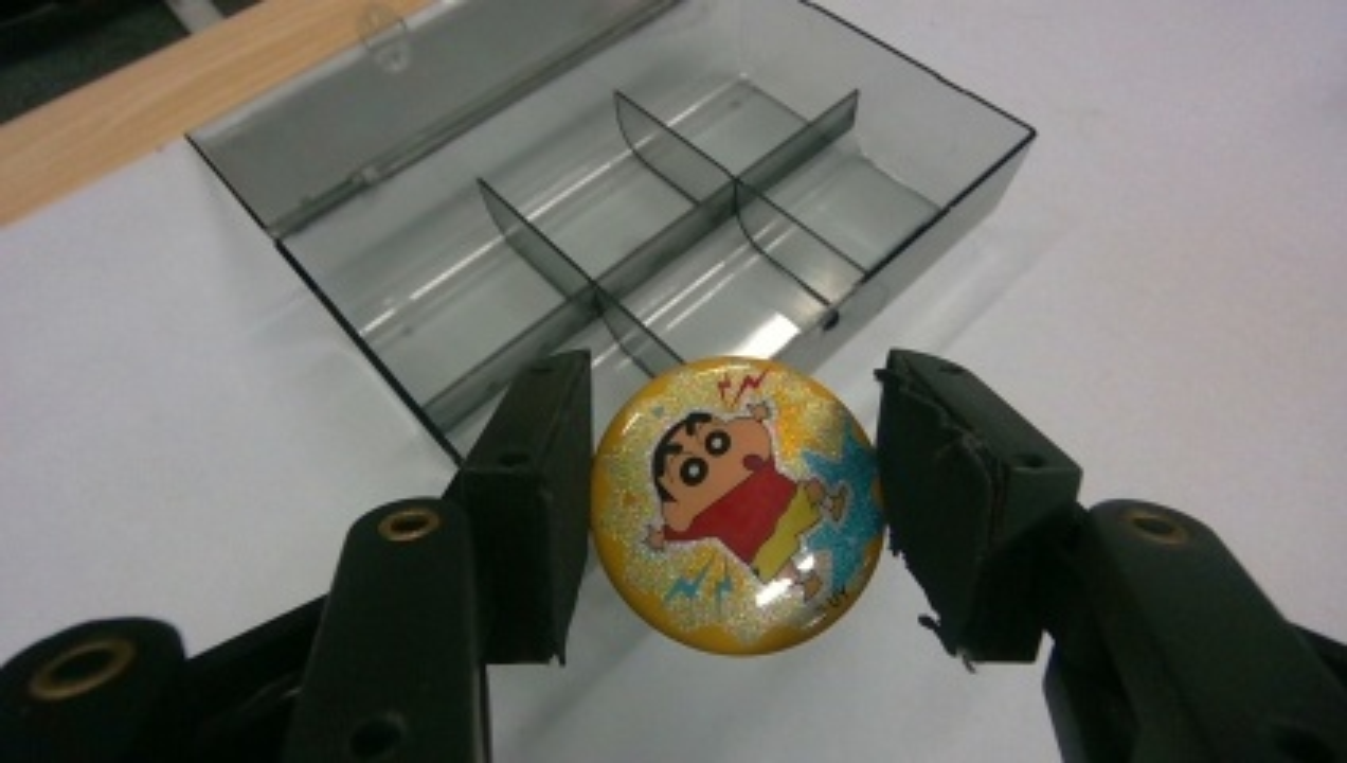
> How wide should I open the fingers to get around the round badge? A rough figure will do.
4 cm
> distance from camera to the round badge? A rough figure will do.
9 cm
